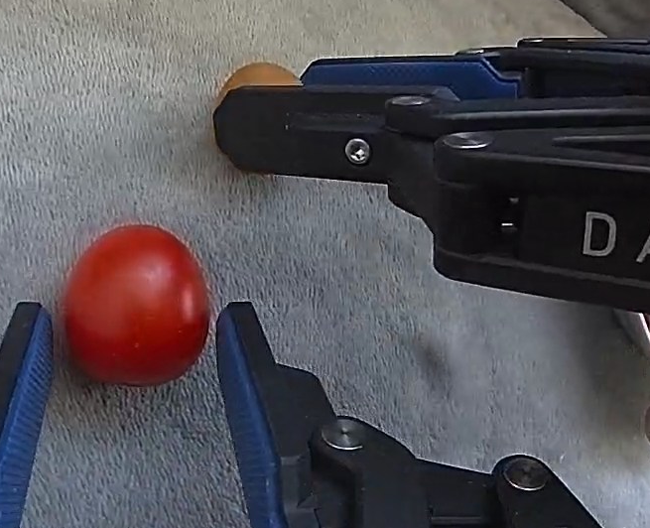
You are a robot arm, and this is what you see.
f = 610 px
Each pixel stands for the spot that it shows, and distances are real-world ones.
How far is it from the spot at pixel (136, 475) over to the spot at pixel (121, 324)? Answer in a sentence.
=> Taking depth into account, the spot at pixel (136, 475) and the spot at pixel (121, 324) are 4.9 centimetres apart.
Compare the depth of the spot at pixel (599, 234) and the spot at pixel (175, 522). Which is farther? Answer in a sentence.
=> Between the spot at pixel (599, 234) and the spot at pixel (175, 522), the object deeper in the scene is the spot at pixel (175, 522).
how far away is the spot at pixel (136, 475) from the camera in this shot
Answer in a sentence.
=> From where the picture was taken, the spot at pixel (136, 475) is about 12.9 centimetres away.
Length of the straight line joining the spot at pixel (220, 71) and the spot at pixel (175, 522)? Answer in a sentence.
=> Measured point to point, the spot at pixel (220, 71) and the spot at pixel (175, 522) are 12.4 centimetres apart.
The spot at pixel (121, 324) closer than the spot at pixel (220, 71)? Yes or no?
=> yes
From this vantage point, how far off is the spot at pixel (423, 160)? Answer in a sentence.
=> The camera sees the spot at pixel (423, 160) at a depth of 9.3 centimetres.
Report the point-to-point distance between the spot at pixel (190, 259) and the spot at pixel (599, 234). Answer in a sentence.
=> The straight-line distance between the spot at pixel (190, 259) and the spot at pixel (599, 234) is 7.5 centimetres.
Give me the depth of the spot at pixel (190, 259). Answer in a sentence.
=> The camera sees the spot at pixel (190, 259) at a depth of 11.7 centimetres.
